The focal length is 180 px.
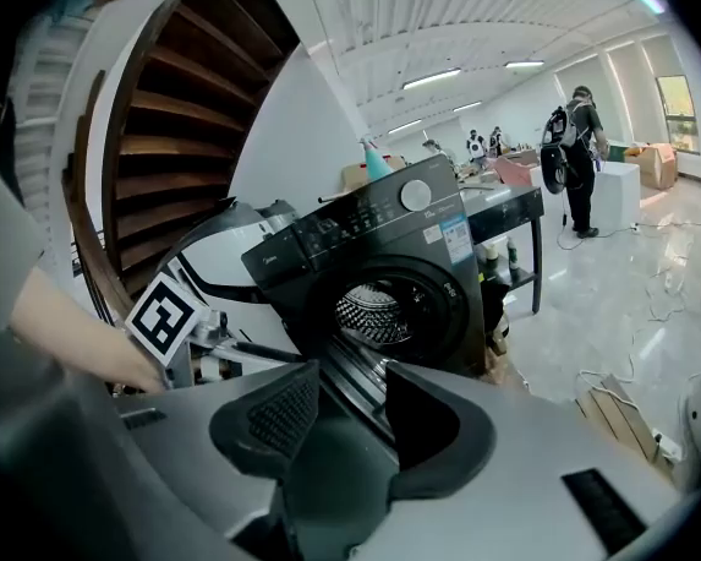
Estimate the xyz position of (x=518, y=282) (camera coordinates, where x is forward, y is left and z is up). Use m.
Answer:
(0.854, -0.967, -0.019)

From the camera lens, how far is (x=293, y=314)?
549 mm

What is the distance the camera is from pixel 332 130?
4.709 feet

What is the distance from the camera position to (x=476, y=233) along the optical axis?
744 mm

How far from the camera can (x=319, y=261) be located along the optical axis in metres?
0.45

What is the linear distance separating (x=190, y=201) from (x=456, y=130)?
7.06m

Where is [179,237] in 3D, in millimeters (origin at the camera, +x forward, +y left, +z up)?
(1332, 1607, 393)

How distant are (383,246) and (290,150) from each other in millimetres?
1712

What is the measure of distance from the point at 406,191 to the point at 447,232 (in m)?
0.13

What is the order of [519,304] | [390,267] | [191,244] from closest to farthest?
[390,267]
[191,244]
[519,304]

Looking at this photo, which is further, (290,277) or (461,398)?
(290,277)

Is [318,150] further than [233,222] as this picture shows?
Yes

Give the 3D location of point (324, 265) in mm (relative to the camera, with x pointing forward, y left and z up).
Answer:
(448, 63, 37)

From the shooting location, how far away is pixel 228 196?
1645mm

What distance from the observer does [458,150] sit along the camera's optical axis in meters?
4.68

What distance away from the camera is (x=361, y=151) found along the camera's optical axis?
1543mm

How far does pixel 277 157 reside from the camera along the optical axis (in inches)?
59.22

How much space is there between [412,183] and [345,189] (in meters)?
1.41

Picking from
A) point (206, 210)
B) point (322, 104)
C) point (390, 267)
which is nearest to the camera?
point (390, 267)

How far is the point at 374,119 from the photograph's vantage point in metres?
3.74

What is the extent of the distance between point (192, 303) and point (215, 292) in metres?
0.68

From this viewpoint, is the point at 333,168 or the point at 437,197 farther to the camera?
the point at 333,168

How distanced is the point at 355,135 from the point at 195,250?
1669 mm
